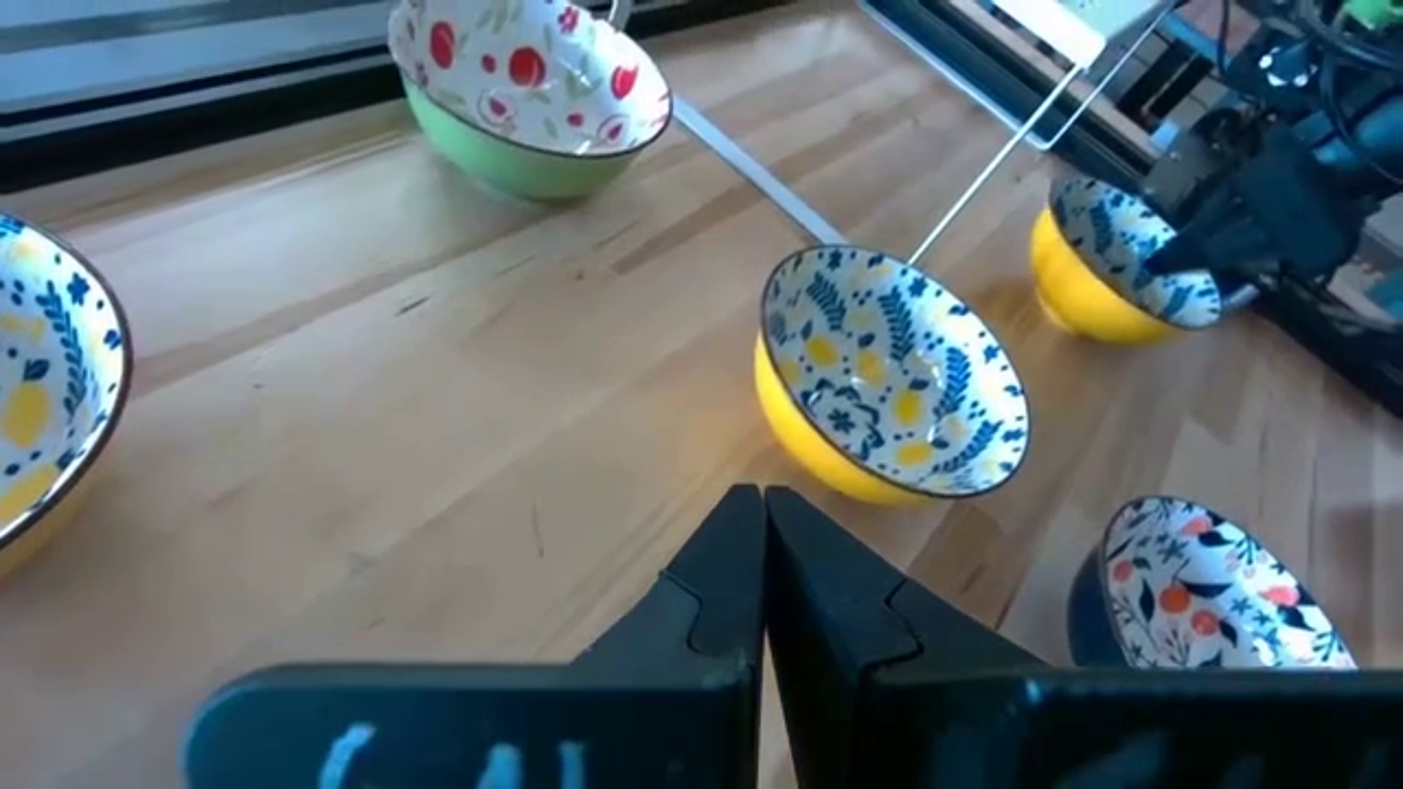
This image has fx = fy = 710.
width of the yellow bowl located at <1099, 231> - 12 centimeters
